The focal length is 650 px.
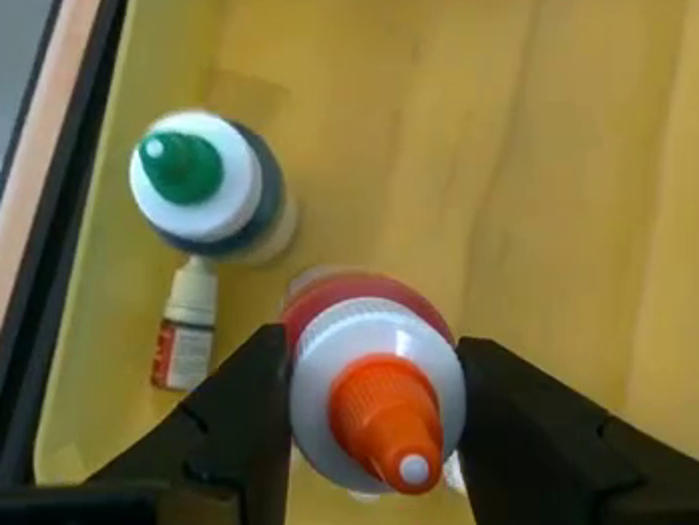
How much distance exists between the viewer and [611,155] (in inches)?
9.37

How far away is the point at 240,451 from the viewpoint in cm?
6.5

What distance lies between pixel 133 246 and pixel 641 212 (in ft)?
0.580

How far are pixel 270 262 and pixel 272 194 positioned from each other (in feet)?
0.247

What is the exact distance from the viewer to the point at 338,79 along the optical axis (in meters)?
0.237

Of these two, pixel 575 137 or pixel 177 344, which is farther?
pixel 575 137

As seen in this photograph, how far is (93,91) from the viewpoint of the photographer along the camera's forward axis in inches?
8.74

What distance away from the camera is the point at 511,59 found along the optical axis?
0.239 m

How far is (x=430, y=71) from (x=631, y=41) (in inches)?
2.93

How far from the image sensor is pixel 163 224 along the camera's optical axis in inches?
5.41

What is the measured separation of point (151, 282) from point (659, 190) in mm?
183

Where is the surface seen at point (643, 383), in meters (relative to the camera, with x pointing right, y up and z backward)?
(0.104, -0.042, -0.235)

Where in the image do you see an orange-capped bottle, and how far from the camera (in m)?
(368, 405), 0.083 m

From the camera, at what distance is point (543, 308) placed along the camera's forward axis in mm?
236

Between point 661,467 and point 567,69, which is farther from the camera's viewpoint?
point 567,69

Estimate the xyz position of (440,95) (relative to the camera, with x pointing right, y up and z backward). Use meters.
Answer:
(0.033, 0.061, -0.238)

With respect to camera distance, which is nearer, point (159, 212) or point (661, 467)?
point (661, 467)

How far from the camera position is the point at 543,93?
238 mm
